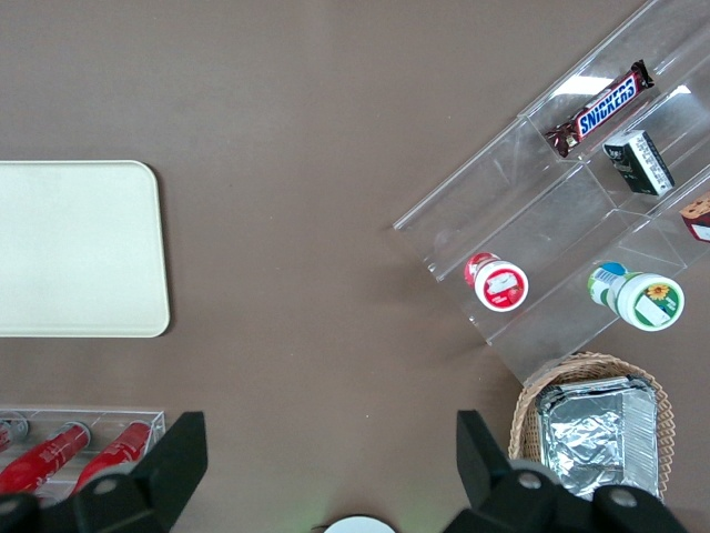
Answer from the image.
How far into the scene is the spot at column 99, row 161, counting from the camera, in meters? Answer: 0.609 m
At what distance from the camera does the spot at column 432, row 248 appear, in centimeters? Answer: 62.0 cm
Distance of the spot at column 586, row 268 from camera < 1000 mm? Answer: yes
